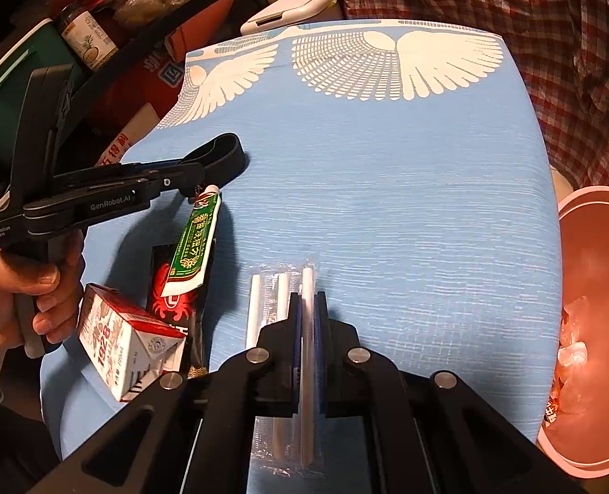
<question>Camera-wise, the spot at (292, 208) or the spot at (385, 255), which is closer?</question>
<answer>The closer one is the spot at (385, 255).</answer>
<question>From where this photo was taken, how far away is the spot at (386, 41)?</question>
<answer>25.3 centimetres or so.</answer>
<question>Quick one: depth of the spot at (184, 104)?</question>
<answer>36.4 centimetres or so.</answer>
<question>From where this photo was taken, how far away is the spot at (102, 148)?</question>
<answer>It's about 39.3 centimetres away.</answer>
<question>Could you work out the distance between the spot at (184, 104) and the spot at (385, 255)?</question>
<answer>Roughly 38.9 centimetres.</answer>
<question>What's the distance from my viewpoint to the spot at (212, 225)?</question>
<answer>17.3 centimetres, roughly.</answer>
